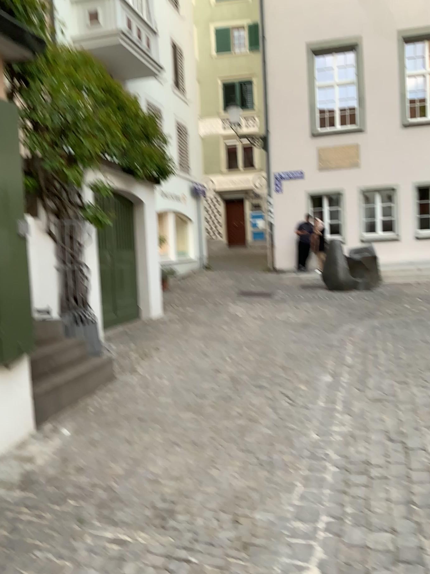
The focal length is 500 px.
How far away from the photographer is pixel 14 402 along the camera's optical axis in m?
3.43

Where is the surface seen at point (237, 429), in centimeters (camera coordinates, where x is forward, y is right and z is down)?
(371, 17, 104)

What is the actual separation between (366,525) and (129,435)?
172 centimetres

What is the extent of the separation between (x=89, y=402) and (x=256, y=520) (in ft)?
6.58

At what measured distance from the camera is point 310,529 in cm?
249

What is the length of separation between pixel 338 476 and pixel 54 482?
166 centimetres

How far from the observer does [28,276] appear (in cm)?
359

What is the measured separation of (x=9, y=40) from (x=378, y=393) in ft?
12.6

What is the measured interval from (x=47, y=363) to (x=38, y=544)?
6.73 feet

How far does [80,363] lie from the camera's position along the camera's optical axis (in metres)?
4.50

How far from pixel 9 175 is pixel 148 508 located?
2183 millimetres

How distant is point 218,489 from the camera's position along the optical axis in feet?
9.38

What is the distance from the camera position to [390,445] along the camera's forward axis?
3351 mm

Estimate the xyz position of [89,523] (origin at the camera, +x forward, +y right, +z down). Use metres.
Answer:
(2.54, -0.63, 1.18)

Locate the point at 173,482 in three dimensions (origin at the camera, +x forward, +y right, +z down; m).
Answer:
(2.92, -0.24, 1.13)

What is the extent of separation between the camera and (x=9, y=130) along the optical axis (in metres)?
3.20

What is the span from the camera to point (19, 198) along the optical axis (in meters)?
3.29

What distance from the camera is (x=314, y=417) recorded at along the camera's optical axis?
393 cm
